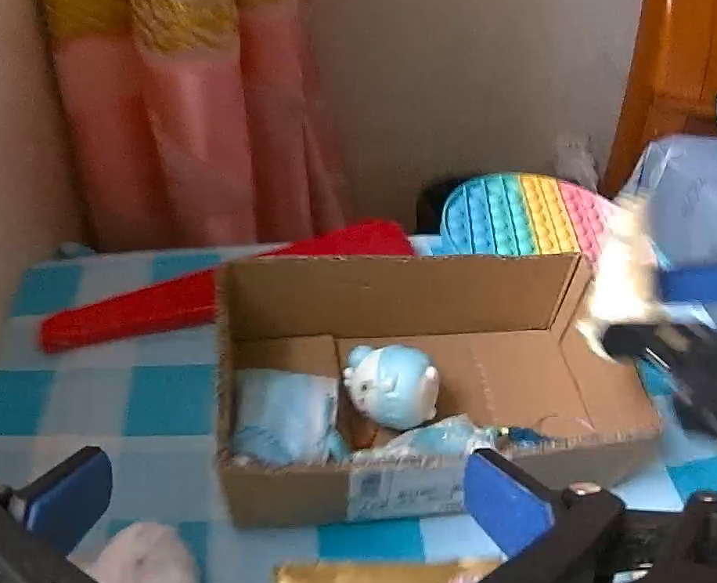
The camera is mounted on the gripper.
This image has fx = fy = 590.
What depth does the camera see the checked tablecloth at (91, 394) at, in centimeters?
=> 33.8 cm
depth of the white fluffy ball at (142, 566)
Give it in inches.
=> 9.0 in
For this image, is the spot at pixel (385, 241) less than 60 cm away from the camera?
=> yes
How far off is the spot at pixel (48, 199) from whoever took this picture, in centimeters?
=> 47.6 cm
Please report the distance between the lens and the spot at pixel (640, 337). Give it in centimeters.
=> 19.9 cm
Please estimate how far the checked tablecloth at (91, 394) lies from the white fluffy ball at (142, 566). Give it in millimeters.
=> 144 mm
